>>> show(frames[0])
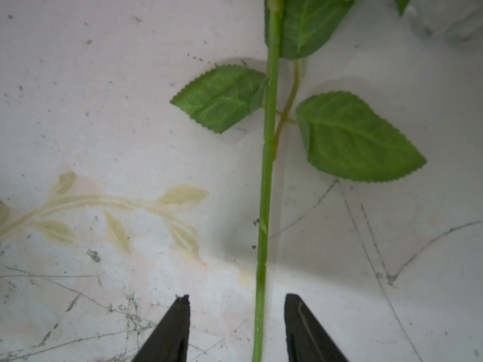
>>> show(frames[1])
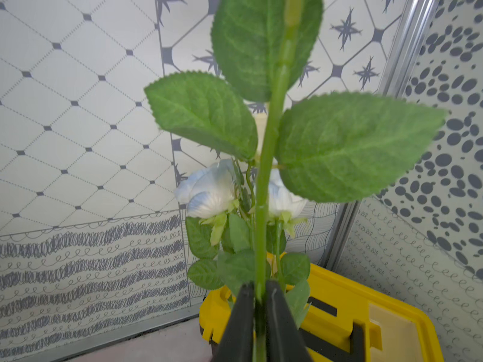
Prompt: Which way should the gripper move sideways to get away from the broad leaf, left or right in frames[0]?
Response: left

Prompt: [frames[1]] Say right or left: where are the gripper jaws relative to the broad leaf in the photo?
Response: left

